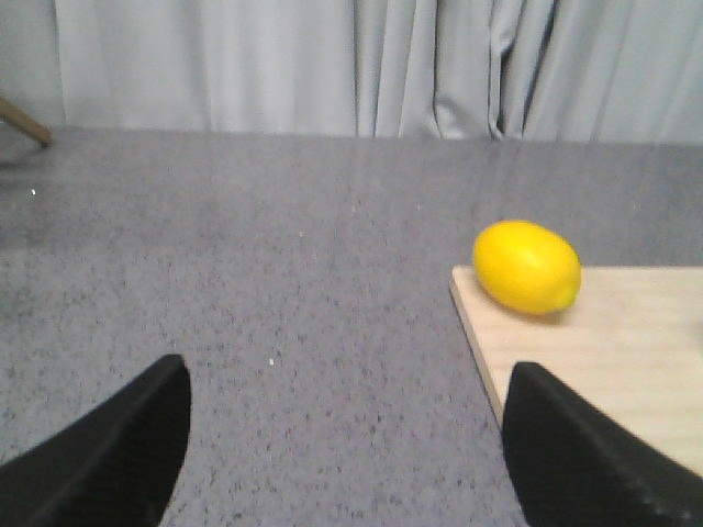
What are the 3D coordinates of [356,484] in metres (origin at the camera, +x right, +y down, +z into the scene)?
(0.002, 0.140, 0.315)

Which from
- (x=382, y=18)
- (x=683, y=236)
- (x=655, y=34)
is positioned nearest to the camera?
(x=683, y=236)

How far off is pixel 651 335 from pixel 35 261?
502 millimetres

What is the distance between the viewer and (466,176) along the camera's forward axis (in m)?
0.656

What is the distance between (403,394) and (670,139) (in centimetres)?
64.4

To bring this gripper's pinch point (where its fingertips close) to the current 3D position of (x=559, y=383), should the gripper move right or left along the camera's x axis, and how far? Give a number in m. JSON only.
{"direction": "right", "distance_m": 0.039}

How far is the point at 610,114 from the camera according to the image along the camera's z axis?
2.563ft

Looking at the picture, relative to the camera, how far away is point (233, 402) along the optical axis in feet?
1.175

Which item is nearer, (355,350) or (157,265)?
(355,350)

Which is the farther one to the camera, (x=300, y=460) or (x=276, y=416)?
(x=276, y=416)

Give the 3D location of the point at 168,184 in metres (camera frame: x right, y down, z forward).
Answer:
(-0.200, -0.062, 0.593)

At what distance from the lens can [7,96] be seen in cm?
67.5

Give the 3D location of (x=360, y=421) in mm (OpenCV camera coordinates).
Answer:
(6, 116, 352)

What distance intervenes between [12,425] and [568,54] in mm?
703

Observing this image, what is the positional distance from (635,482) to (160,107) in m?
0.721

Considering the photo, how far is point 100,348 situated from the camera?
0.391 meters

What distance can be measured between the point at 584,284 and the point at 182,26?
1.739 ft

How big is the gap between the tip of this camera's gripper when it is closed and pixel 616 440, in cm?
5.3

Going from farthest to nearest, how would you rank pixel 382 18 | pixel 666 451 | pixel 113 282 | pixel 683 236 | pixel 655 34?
1. pixel 655 34
2. pixel 382 18
3. pixel 683 236
4. pixel 113 282
5. pixel 666 451

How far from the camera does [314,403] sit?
14.22 inches

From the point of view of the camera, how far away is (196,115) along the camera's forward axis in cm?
71.5

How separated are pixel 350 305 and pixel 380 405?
0.334 ft

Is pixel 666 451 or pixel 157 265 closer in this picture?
pixel 666 451

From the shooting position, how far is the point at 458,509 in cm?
30.7

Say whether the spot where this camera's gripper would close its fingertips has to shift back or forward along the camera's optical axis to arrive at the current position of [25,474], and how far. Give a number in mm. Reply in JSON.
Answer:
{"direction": "back", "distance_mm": 47}

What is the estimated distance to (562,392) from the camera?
0.098 metres

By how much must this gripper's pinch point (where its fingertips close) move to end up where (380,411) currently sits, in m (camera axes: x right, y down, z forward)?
(0.019, 0.079, 0.243)
